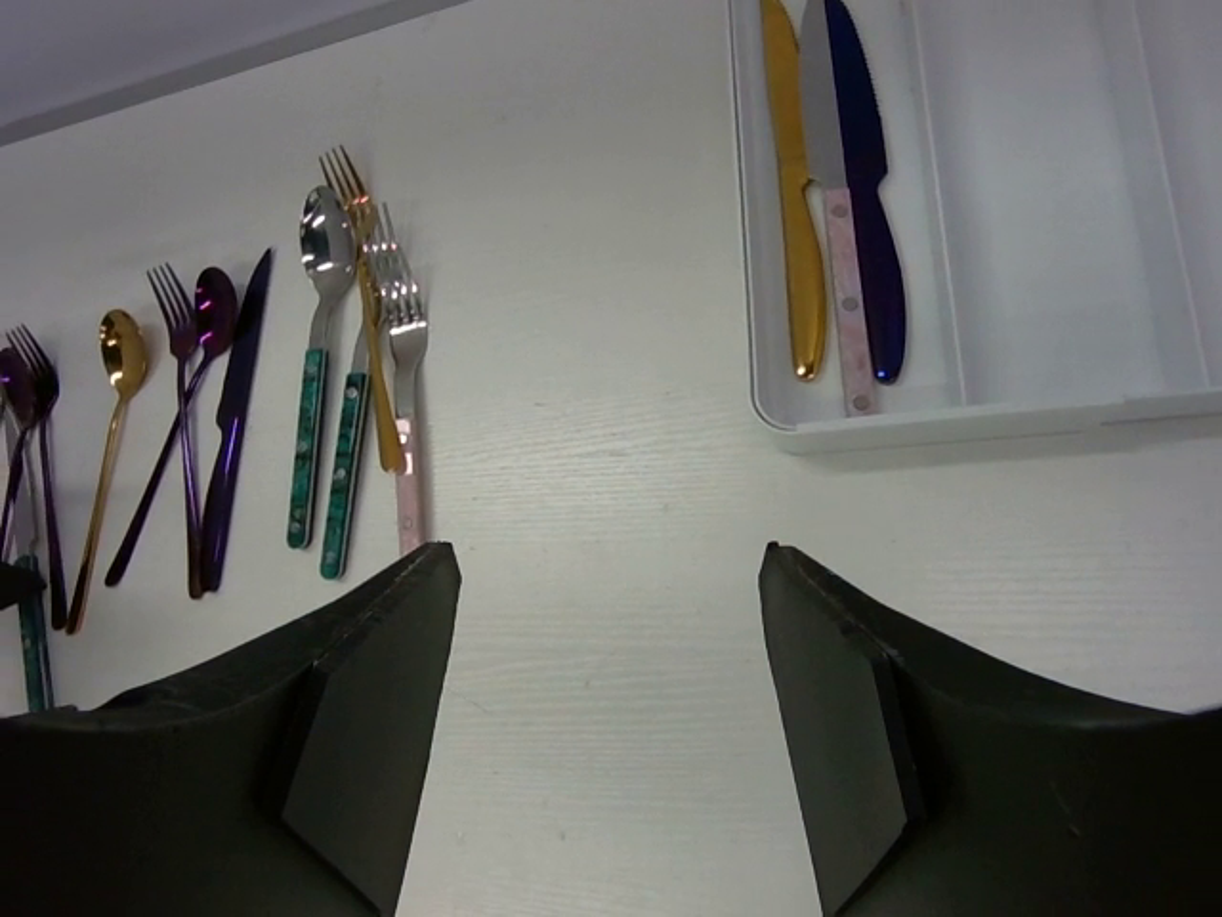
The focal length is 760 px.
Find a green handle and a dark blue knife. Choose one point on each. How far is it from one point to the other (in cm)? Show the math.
Green handle: at (346, 472), depth ≈ 41.1 cm
Dark blue knife: at (239, 373), depth ≈ 46.0 cm
Difference in the image plane ≈ 10.3 cm
Depth difference = 46.0 − 41.1 = 4.9 cm
Distance = √(difference in the image plane² + depth difference²) = √(10.3² + 4.9²) = 11.4 cm
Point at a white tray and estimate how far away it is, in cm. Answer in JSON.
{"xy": [1054, 125], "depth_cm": 32.7}
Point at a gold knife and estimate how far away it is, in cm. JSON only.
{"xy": [804, 256], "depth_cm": 34.6}
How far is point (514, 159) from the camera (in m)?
0.428
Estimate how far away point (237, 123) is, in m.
0.513
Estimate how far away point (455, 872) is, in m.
0.353
